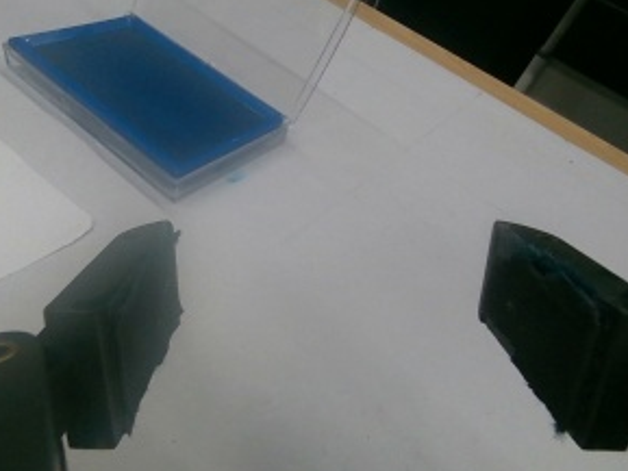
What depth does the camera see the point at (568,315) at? Approximately 7.6cm.
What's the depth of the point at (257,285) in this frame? Approximately 20.2cm.
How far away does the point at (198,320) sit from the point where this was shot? Approximately 18.3cm.
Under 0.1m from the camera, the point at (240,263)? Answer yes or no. No.
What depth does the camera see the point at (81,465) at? Approximately 13.7cm.
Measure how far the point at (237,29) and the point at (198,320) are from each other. Approximately 19.2cm.
